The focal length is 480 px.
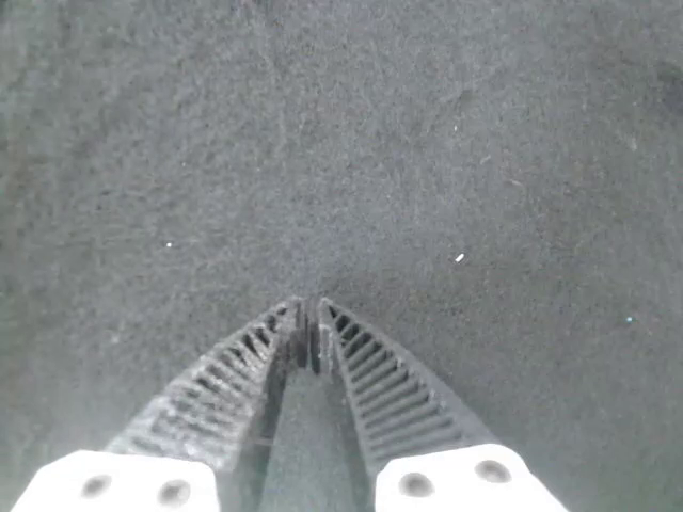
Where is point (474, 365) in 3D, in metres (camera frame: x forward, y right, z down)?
(0.135, 0.039, 0.032)

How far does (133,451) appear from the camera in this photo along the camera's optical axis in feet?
0.266

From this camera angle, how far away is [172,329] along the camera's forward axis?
0.135 metres

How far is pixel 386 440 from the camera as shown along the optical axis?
8.5 centimetres

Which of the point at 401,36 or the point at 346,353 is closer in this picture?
the point at 346,353

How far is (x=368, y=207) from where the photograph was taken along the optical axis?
0.452ft

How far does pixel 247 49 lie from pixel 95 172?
0.183 ft

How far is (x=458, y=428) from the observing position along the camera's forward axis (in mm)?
85

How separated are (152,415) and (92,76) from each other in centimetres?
10.2

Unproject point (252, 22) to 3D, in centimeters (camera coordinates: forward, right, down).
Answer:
(14.2, -2.4, -6.6)

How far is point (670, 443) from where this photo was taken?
13.3 cm

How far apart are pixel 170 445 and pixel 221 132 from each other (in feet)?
0.287

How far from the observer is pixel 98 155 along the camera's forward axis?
0.138m

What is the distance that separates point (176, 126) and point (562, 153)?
0.111 m

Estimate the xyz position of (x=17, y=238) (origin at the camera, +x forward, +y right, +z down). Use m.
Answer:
(0.136, -0.089, -0.003)

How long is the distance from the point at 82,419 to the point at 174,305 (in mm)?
39

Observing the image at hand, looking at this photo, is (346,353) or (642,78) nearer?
(346,353)

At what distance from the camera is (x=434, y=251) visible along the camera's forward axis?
138mm

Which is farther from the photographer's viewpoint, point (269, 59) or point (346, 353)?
point (269, 59)

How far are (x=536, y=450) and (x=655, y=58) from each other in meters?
0.118

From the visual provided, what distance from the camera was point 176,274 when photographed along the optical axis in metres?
0.136
